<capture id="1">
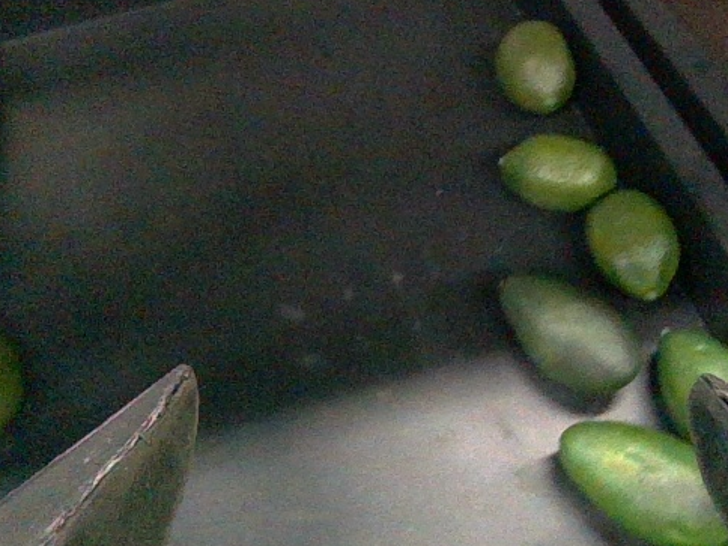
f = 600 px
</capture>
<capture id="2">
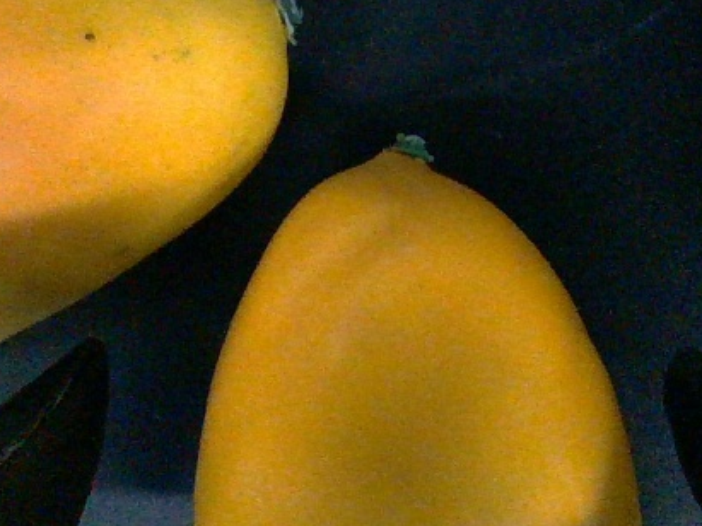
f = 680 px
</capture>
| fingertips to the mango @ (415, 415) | 3 cm |
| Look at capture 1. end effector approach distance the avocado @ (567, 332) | 20 cm |
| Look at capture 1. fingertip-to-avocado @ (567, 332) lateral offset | Right: 9 cm |
